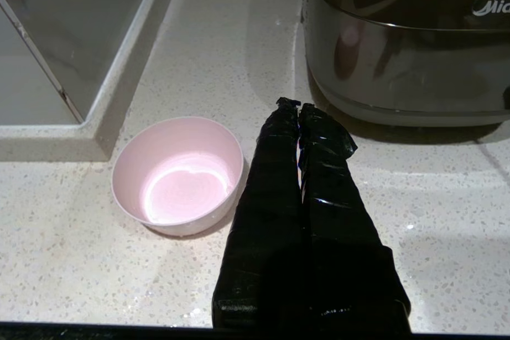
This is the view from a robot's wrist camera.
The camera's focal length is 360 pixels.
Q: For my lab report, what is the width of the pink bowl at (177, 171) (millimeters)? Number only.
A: 114
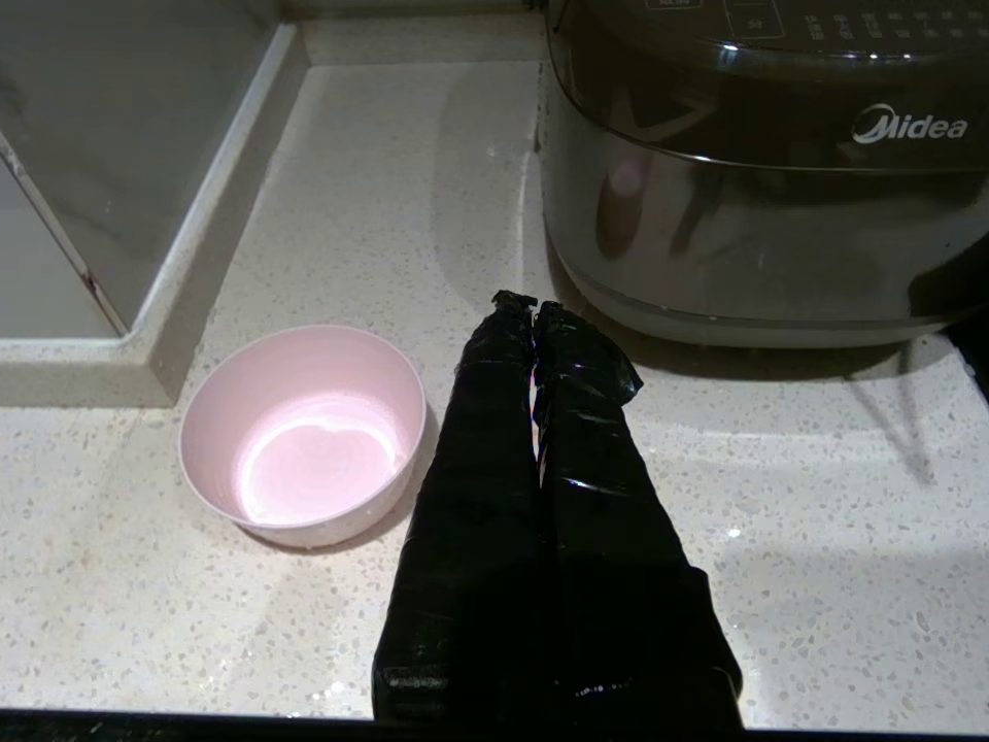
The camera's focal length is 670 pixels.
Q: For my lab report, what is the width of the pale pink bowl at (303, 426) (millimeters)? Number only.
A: 116
